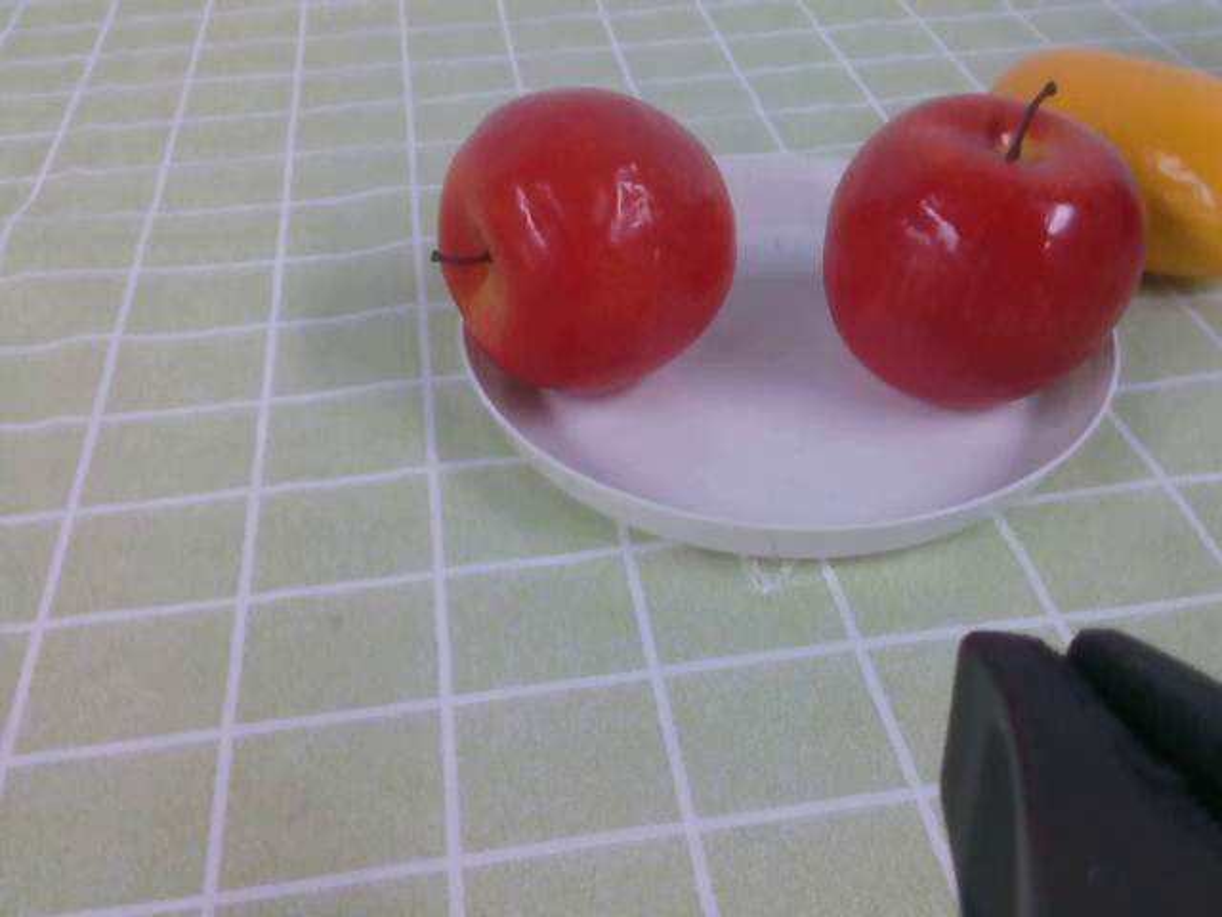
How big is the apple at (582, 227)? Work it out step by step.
Physical size ≈ 7.9 cm
Edges: (517, 97), (653, 369)
Size in pixels = √((653 - 517)² + (369 - 97)²) = 304 px
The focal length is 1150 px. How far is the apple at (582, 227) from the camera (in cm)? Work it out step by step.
Depth = focal length · physical size / size in pixels = 1150 · 7.9 / 304 = 29.9 cm
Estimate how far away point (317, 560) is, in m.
0.295
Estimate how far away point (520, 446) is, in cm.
29.7
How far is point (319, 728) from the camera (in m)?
0.257
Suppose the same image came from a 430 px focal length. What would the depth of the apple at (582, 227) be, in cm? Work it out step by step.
Depth = focal length · physical size / size in pixels = 430 · 7.9 / 304 = 11.2 cm
